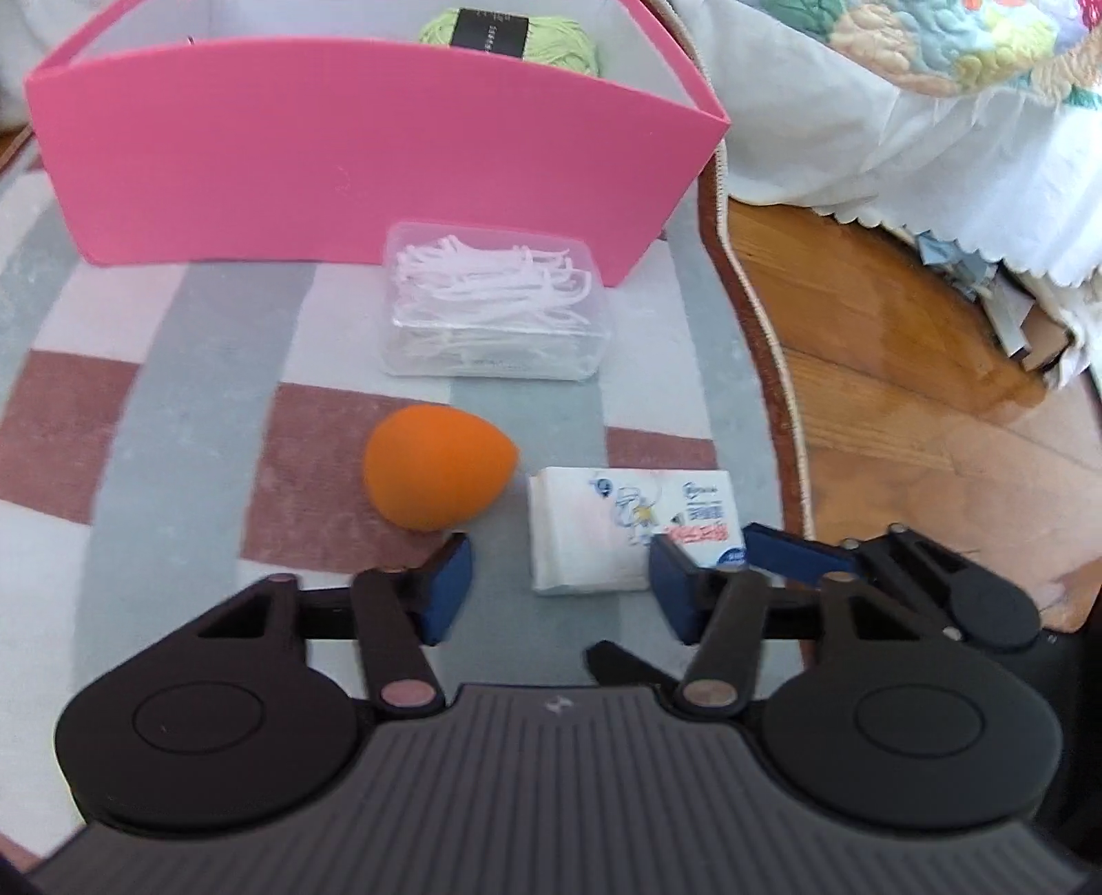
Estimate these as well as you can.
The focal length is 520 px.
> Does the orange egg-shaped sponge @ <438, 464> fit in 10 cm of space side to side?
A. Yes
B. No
A. Yes
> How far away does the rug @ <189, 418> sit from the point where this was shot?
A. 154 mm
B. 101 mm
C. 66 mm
A. 154 mm
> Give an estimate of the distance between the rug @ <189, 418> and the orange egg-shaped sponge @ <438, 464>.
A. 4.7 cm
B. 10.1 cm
B. 10.1 cm
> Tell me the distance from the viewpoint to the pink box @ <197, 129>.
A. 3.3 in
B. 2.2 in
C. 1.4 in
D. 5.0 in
D. 5.0 in
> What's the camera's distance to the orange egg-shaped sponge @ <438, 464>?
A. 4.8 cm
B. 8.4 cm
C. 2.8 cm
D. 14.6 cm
D. 14.6 cm
